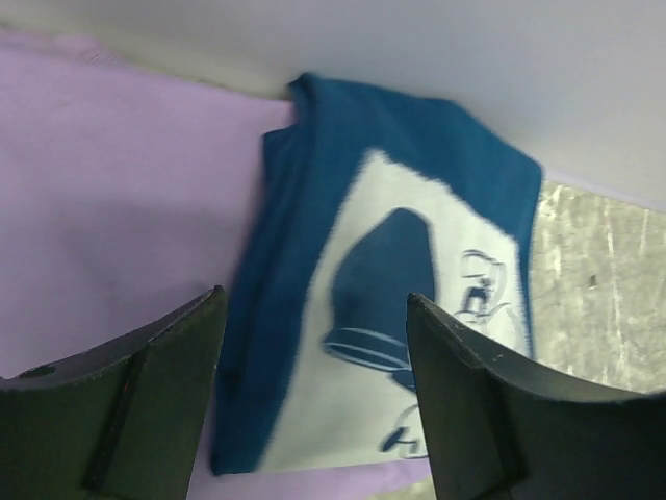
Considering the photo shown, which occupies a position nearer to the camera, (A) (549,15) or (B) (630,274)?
(A) (549,15)

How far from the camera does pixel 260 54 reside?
206 millimetres

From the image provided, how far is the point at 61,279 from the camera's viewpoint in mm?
158

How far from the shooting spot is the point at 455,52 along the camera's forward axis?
0.642 feet

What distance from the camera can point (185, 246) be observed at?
18.2 centimetres

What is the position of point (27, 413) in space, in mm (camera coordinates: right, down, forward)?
(-41, 21, 54)

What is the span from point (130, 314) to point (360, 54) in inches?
6.37

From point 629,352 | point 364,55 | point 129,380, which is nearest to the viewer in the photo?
point 129,380

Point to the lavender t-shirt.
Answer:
(125,188)

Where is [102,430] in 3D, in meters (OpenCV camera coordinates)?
(-0.040, 0.031, 0.071)

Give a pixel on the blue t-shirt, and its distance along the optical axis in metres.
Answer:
(303, 208), 0.175 metres

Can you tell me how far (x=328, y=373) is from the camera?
0.599 ft

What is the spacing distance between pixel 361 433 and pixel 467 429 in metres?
0.118

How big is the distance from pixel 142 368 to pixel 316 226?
10.5cm

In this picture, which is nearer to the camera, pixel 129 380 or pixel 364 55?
pixel 129 380

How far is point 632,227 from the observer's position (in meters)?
0.446

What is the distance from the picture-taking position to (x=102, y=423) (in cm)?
7.1

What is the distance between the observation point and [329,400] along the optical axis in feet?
0.598

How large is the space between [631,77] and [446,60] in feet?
0.329
